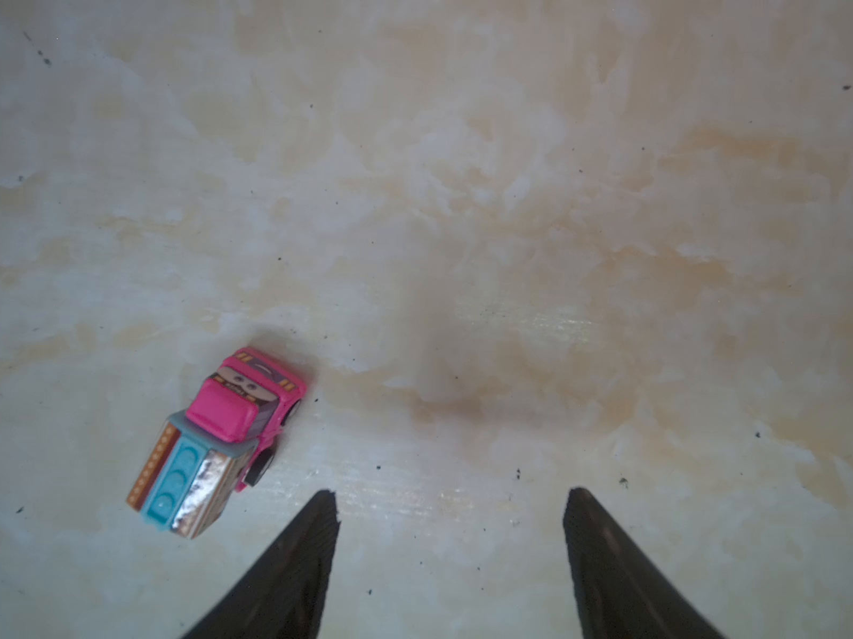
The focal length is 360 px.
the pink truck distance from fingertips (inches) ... 3
